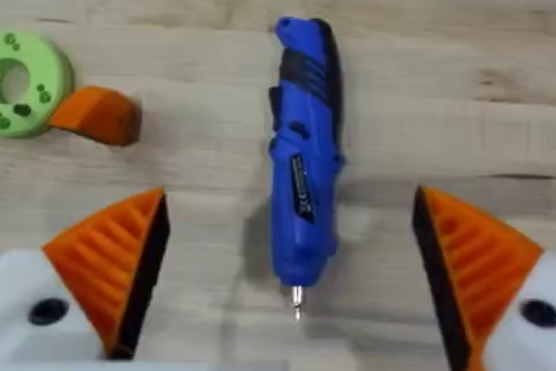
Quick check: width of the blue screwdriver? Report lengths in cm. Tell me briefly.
The breadth of the blue screwdriver is about 5.0 cm.

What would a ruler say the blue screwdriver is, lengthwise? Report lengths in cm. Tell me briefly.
The span of the blue screwdriver along its longest direction is 19.9 cm.

